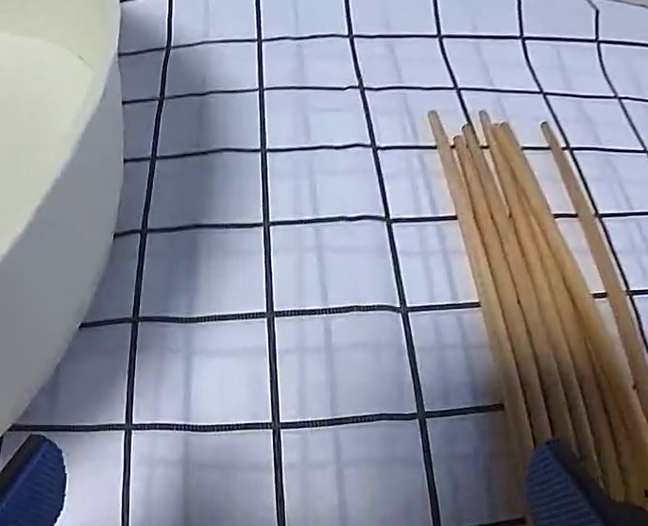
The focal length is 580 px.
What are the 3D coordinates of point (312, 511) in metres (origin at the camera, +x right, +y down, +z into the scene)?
(-0.003, 0.074, 0.161)

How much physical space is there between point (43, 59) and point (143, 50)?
55 millimetres

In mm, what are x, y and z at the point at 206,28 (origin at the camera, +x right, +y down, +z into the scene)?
(-60, -123, 281)

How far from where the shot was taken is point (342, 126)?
0.819 feet

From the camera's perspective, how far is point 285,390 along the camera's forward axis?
182mm

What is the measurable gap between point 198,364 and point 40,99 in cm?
14.0

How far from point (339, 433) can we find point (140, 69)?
0.20 m

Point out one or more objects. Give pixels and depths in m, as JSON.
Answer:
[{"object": "loose chopsticks", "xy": [553, 327], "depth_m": 0.195}, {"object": "white oval basin", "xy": [99, 138], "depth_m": 0.147}]

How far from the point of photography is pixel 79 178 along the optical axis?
139mm

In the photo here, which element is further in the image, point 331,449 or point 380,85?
point 380,85

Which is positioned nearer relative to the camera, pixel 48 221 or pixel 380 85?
pixel 48 221

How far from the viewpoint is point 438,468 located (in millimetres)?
169

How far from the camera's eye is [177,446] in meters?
0.17

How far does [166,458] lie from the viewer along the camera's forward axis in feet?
0.55

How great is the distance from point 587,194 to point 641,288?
0.163 feet

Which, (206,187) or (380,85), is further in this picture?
(380,85)

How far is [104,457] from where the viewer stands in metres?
0.17

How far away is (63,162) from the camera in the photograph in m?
0.13
